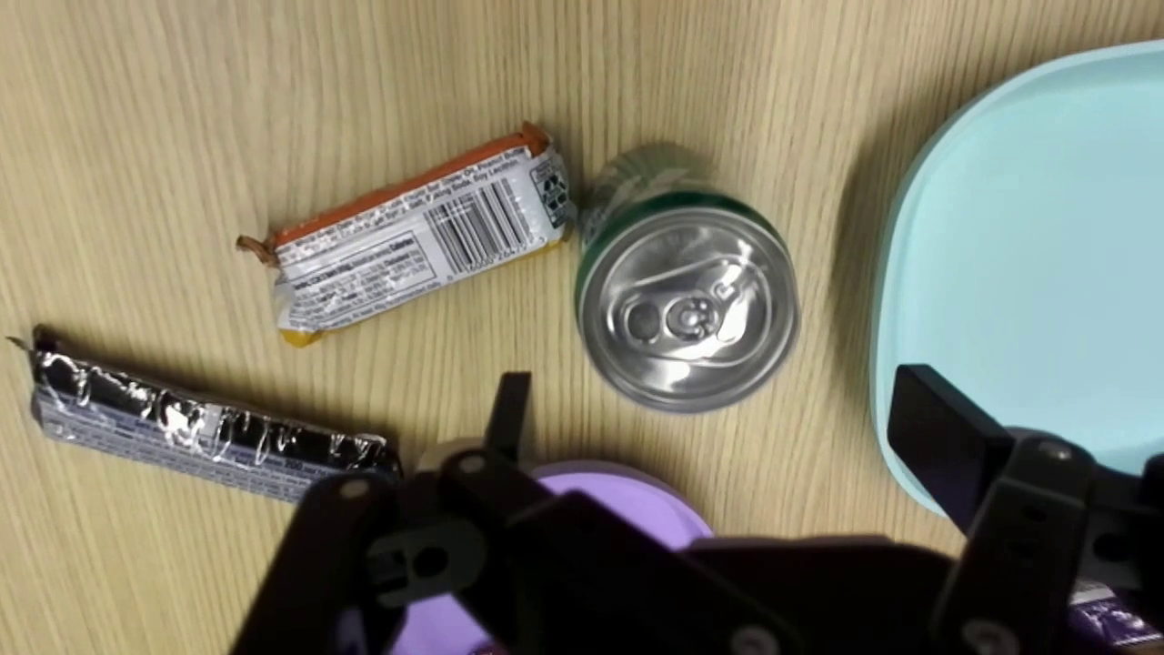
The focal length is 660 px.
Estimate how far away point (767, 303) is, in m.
0.160
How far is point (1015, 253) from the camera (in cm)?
26.3
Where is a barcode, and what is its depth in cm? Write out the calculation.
Location: (478, 226)
Endpoints: (440, 245), (521, 210)
Span in the image = √((521 - 440)² + (245 - 210)²) = 88 px
Physical span ≈ 3.1 cm
Depth = focal length × physical span / span in the image = 660 × 3.1 / 88 = 23.2 cm
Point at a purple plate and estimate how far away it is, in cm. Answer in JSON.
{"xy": [442, 630], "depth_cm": 32.8}
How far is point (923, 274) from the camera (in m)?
0.264
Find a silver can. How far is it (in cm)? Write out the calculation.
Location: (685, 289)
Endpoints: (595, 365), (750, 208)
Span in the image = √((750 - 595)² + (365 - 208)²) = 221 px
Physical span ≈ 5.3 cm
Depth = focal length × physical span / span in the image = 660 × 5.3 / 221 = 15.8 cm
